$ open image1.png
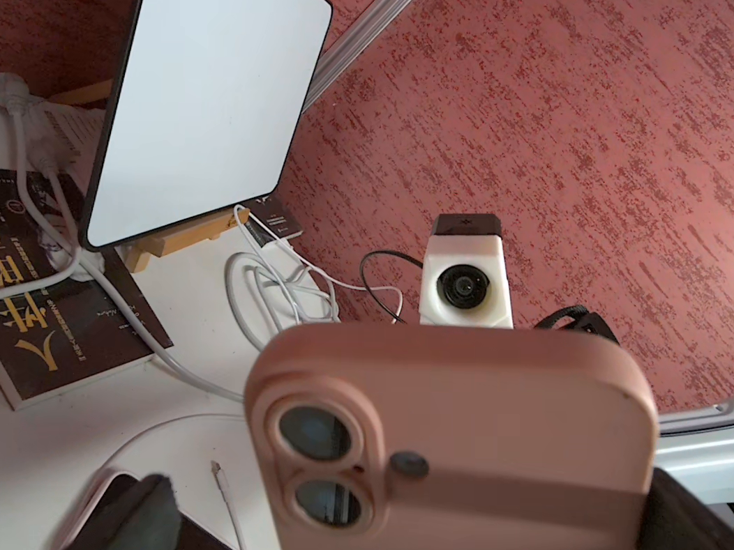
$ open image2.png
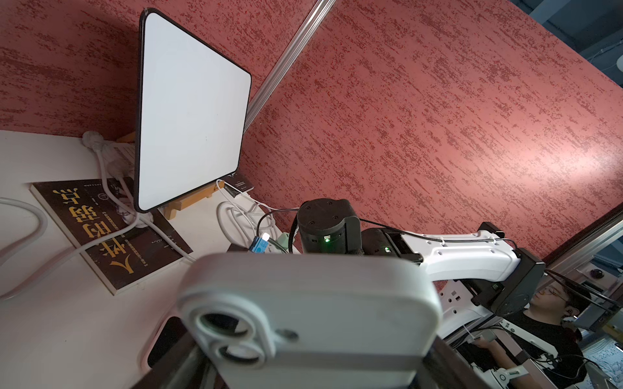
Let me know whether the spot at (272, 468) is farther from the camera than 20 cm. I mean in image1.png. nope
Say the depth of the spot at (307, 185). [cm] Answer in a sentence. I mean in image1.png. The spot at (307, 185) appears at a camera distance of 90.2 cm.
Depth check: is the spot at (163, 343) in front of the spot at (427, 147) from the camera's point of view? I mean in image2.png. yep
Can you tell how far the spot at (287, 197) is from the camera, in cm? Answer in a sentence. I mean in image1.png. The spot at (287, 197) lies at roughly 92.4 cm from the camera.
